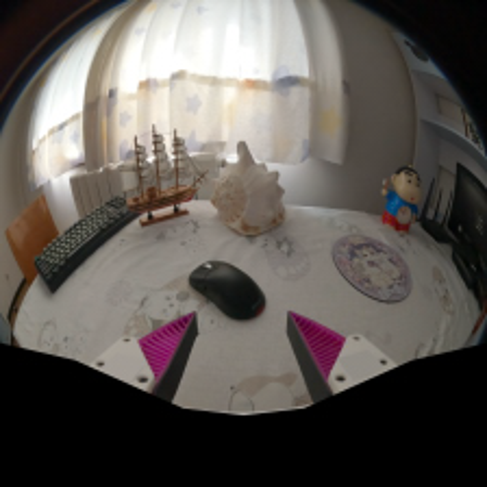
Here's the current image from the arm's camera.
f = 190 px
Edge to edge, the mouse at (229,288) spans 6.2 centimetres.
Relative to the camera, the little model ship at (151,198) sits at a depth of 39.9 centimetres.
